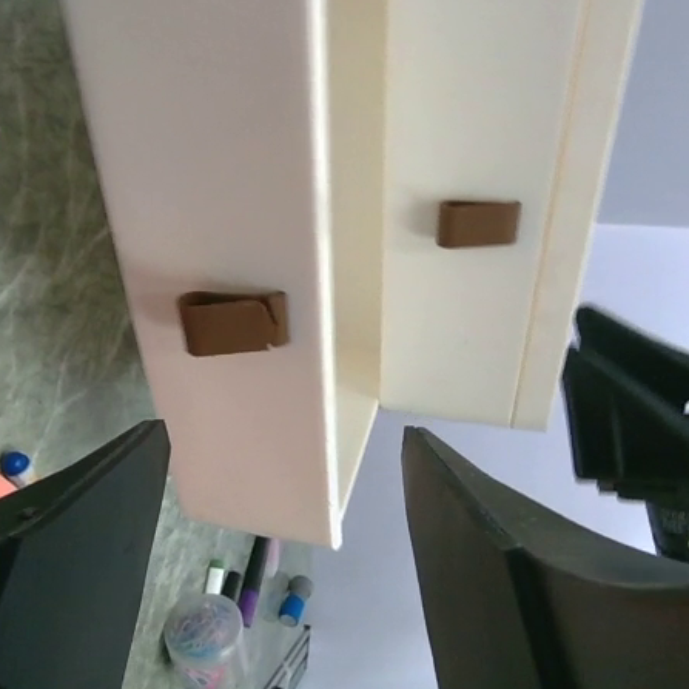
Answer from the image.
The forward offset of the drawer located at x=284, y=137 from the gripper's fingertips along the gripper's pointing direction is 8.3 cm.
